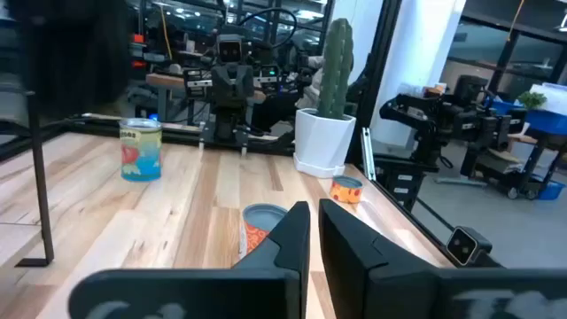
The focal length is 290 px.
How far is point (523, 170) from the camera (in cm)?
304.8
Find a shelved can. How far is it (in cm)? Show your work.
Location: (140, 129)
Opposite edges: (140, 119), (140, 181)
Size in the image = 181 - 119 = 62 px
True size ≈ 10.8 cm
Distance from the camera = focal length * true size / size in the image = 290 * 10.8 / 62 = 50.5 cm
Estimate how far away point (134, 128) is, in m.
0.47
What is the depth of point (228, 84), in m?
0.54
